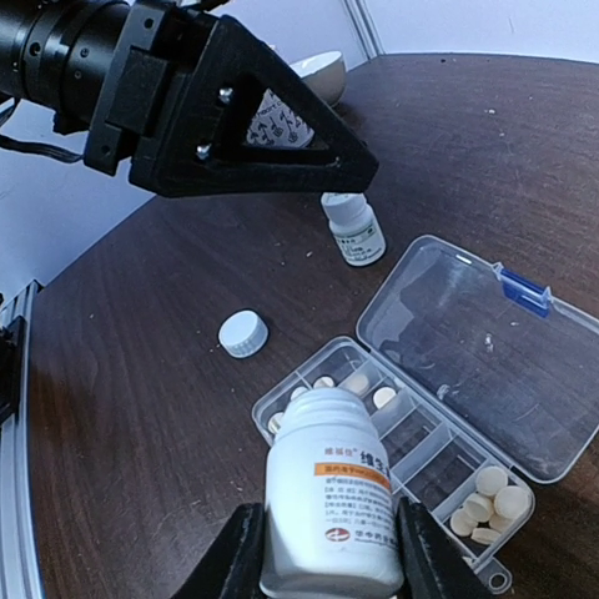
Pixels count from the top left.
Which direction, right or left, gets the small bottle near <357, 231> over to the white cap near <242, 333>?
left
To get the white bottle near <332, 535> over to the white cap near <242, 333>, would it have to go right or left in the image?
left
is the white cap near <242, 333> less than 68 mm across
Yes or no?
yes
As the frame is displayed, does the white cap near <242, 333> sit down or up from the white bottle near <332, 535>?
up
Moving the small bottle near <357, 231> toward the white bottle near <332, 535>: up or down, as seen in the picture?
down
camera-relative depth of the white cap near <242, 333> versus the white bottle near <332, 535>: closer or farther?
farther
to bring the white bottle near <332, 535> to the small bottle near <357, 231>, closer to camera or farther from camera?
farther
